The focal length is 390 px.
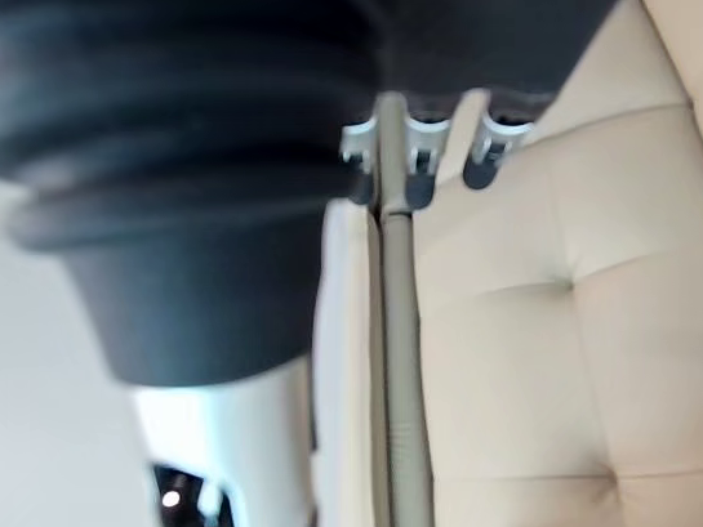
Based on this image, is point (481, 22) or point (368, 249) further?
point (368, 249)

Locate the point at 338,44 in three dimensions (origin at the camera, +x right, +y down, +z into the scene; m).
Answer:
(-0.002, -0.036, 0.067)

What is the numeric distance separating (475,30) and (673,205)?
1.671 feet

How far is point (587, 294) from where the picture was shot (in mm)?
456

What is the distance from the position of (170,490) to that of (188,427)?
35 mm

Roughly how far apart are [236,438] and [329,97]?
0.322 feet

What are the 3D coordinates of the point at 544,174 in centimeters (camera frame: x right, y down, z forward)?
(27.1, -12.4, 54.7)

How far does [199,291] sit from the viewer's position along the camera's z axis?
0.096m

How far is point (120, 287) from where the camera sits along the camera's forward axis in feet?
0.321

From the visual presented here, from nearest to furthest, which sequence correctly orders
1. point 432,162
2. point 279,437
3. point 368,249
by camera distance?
1. point 279,437
2. point 432,162
3. point 368,249

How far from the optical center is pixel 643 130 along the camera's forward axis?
498mm

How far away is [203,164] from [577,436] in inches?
18.67

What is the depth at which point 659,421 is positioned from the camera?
1.205 feet

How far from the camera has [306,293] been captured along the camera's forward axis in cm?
10.6

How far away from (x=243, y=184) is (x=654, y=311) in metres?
0.488

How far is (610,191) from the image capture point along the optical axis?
48.9cm

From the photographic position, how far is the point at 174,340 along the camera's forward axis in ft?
0.325

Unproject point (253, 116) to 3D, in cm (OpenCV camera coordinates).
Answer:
(-1.5, -2.3, 6.3)

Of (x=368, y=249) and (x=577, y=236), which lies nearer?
(x=577, y=236)

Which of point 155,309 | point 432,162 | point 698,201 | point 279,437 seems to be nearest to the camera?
point 155,309

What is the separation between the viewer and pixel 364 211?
77.5 cm

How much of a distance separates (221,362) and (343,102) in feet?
0.235

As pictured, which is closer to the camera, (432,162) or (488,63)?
(488,63)
